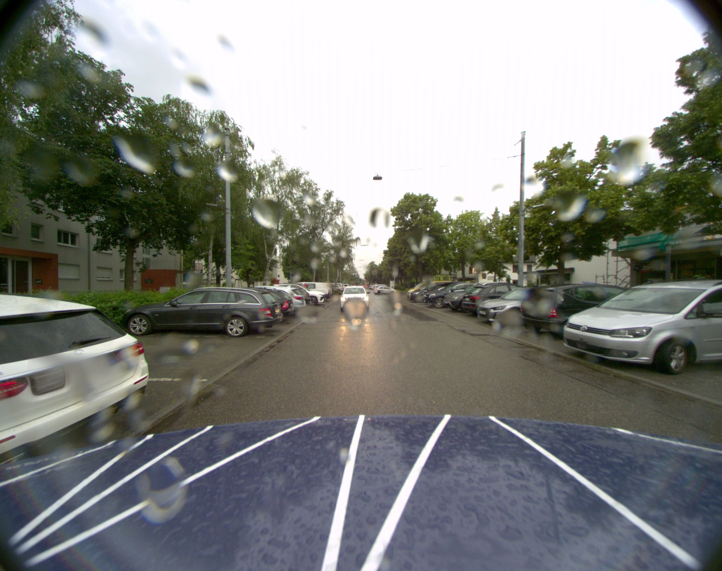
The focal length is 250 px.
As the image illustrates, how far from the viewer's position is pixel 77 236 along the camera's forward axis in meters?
21.5

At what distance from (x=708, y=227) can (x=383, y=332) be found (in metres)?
14.9

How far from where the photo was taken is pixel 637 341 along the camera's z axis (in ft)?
15.0

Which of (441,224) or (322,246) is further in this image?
(322,246)

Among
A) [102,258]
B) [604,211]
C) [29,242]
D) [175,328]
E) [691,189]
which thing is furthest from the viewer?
[102,258]

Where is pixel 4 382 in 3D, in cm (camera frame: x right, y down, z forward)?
(-283, 74, 200)

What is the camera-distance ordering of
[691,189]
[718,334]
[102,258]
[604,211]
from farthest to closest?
[102,258] → [604,211] → [691,189] → [718,334]

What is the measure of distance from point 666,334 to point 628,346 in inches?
23.8

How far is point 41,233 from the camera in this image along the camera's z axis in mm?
18440

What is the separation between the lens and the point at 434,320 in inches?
477

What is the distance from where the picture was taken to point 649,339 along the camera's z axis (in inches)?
173

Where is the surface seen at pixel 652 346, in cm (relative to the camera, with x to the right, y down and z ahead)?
(504, 100, 440)

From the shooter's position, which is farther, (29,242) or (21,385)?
(29,242)

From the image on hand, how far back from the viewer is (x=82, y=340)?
8.24 feet

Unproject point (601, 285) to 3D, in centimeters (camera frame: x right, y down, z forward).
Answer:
(2322, -29, 2463)

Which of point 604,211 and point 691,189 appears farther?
point 604,211

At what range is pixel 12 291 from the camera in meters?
14.2

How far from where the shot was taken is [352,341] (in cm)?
754

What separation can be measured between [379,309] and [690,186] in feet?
47.4

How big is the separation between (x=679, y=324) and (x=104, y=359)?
8458 mm

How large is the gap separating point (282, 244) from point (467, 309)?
26.0 metres

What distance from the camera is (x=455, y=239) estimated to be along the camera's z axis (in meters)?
34.9

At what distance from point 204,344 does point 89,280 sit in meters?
25.1
